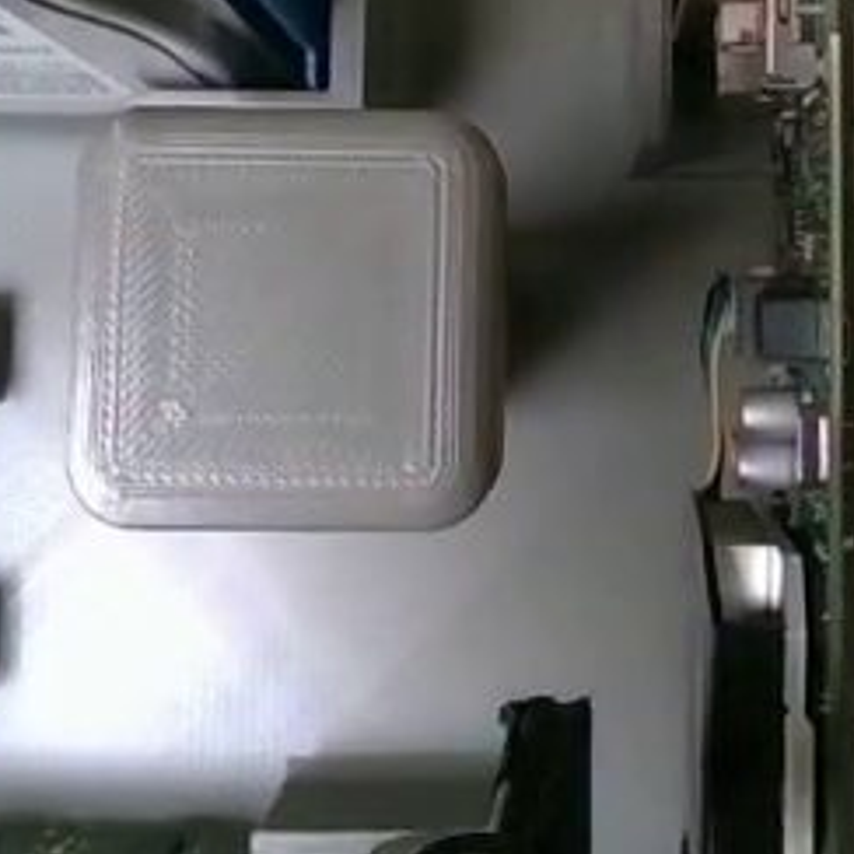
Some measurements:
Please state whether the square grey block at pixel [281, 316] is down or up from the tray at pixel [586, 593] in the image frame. up
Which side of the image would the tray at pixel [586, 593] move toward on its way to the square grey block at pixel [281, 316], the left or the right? left
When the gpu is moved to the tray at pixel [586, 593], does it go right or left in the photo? left
